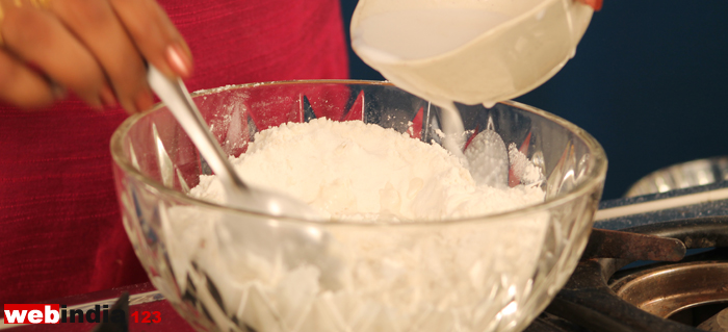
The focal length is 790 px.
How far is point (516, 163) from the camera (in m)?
0.42
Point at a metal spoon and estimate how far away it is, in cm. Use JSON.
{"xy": [217, 156], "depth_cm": 33.8}
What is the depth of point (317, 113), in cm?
45.0
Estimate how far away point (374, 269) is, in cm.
28.3
